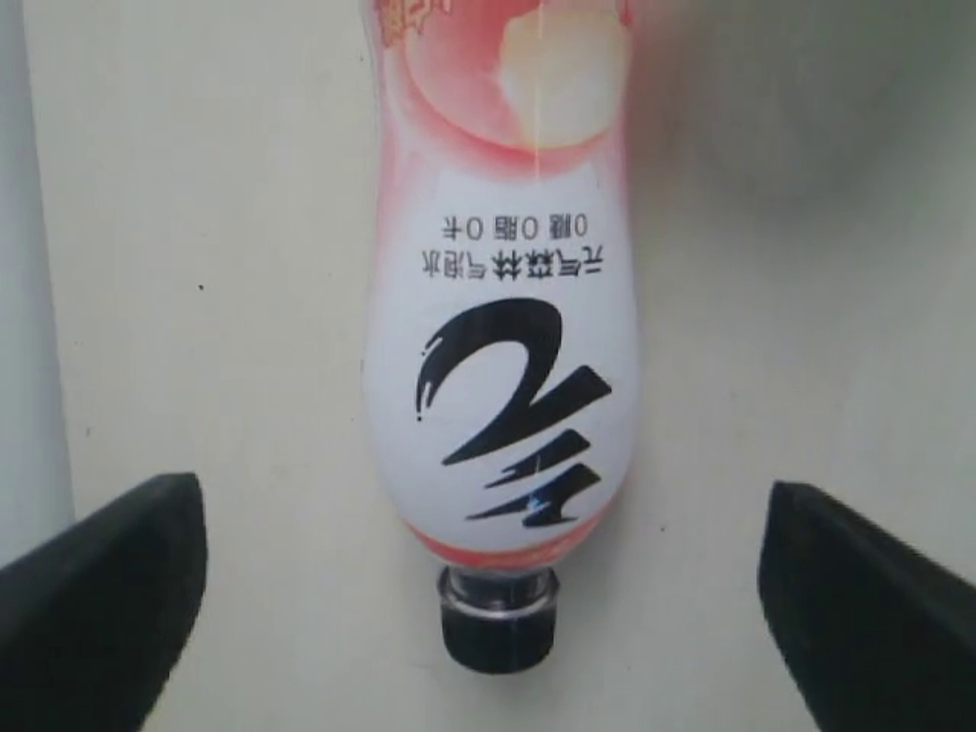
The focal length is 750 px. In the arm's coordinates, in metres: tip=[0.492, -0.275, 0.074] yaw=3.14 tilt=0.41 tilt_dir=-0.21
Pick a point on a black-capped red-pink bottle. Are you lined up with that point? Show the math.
Black-capped red-pink bottle: pixel (504, 368)
Where the gripper would land: (564, 443)
Offset right in the image ≈ -0.012 m
Offset up in the image ≈ 0.016 m
Image right, in the arm's axes = (cos(yaw), sin(yaw)) = (cos(3.14), sin(3.14)) = (-1.000, 0.002)
Image up, in the arm's axes = (-sin(yaw), cos(yaw)) = (-0.002, -1.000)
Move = offset right · image right + offset up · image up = -0.012 · (-1.000, 0.002) + 0.016 · (-0.002, -1.000) = (0.012, -0.016) m
Goal = tip + move = (0.492, -0.275) + (0.012, -0.016) = (0.504, -0.291) m
Length of the move = √(0.012² + (-0.016)²) = 0.02000 m
Lined up (within 0.02 m)? 0.02000 ≥ 0.02, so no
